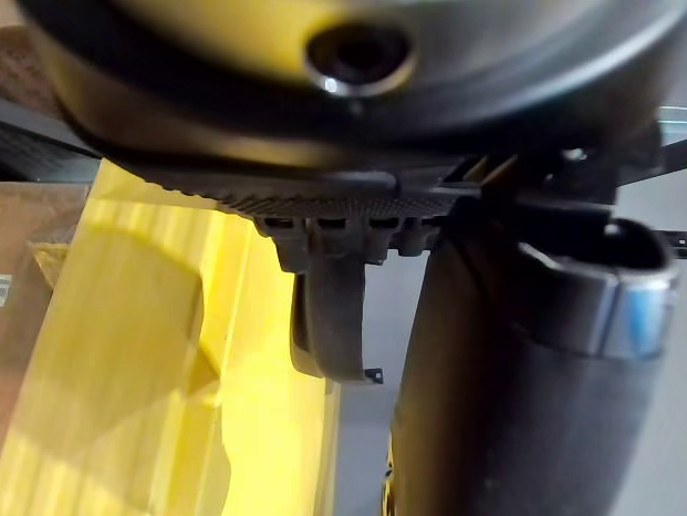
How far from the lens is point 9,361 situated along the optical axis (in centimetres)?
28.5

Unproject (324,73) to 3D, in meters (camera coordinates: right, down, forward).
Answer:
(-0.002, -0.024, 0.045)

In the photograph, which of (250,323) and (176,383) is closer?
(176,383)

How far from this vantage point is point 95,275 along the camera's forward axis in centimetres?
10.1

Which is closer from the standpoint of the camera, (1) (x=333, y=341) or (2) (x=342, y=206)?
(2) (x=342, y=206)

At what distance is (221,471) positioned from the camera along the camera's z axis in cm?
11.0

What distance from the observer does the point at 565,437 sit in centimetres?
4.7

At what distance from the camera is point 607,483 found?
0.046 metres

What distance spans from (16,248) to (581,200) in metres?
0.425

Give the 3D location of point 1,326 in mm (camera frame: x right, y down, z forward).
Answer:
(-301, 60, 293)

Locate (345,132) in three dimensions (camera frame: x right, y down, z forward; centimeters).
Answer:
(0.0, -1.8, 4.8)

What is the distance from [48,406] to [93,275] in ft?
0.123

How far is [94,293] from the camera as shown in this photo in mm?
99

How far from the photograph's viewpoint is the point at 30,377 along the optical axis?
0.093m

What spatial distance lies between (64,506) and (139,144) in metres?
0.090

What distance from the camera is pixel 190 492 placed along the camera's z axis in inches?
3.62

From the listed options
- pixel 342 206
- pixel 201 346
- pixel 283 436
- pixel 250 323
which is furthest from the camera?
pixel 283 436

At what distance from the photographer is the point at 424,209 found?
0.238 feet

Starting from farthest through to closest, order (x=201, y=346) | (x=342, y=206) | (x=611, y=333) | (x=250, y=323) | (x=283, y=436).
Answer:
1. (x=283, y=436)
2. (x=250, y=323)
3. (x=201, y=346)
4. (x=342, y=206)
5. (x=611, y=333)

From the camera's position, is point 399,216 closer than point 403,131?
No

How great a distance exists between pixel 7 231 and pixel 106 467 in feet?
1.160

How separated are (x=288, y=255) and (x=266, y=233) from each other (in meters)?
0.013

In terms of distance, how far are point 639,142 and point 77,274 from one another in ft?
0.453
